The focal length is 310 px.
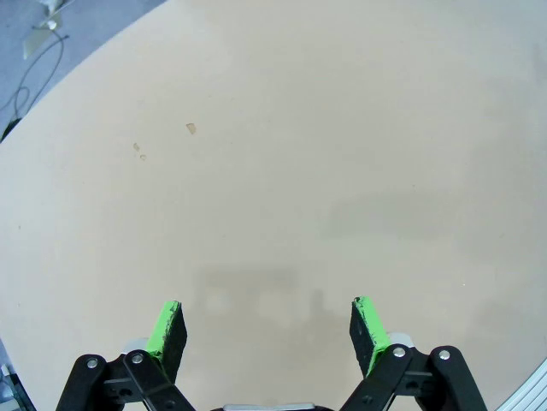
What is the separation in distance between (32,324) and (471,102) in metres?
0.53

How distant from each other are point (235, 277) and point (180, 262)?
0.164ft

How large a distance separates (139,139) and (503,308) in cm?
38.1

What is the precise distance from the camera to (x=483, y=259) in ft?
0.74

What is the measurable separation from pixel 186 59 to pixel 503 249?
0.36 metres

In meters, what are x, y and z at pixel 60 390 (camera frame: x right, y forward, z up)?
(-0.239, 0.246, -0.202)

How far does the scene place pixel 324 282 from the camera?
0.24 m

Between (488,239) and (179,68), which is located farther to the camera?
(179,68)

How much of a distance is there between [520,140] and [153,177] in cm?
36.4

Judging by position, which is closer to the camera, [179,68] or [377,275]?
[377,275]

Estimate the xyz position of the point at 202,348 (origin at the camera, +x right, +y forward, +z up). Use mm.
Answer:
(-60, 241, -117)

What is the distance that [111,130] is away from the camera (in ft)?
0.94

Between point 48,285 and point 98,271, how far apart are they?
79mm

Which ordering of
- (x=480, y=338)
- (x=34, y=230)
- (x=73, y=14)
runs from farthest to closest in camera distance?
(x=73, y=14) → (x=34, y=230) → (x=480, y=338)

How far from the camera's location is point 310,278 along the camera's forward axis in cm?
24.2

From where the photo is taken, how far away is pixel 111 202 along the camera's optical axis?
27.2cm

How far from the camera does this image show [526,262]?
0.721 ft

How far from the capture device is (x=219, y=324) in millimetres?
243

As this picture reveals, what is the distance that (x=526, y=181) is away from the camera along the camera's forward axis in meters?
0.23

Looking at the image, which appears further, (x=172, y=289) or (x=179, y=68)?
(x=179, y=68)

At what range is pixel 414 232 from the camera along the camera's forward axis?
0.24 meters

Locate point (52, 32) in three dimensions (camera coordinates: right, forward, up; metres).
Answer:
(-1.554, 1.521, 1.242)

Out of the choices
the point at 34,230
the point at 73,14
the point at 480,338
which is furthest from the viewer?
the point at 73,14
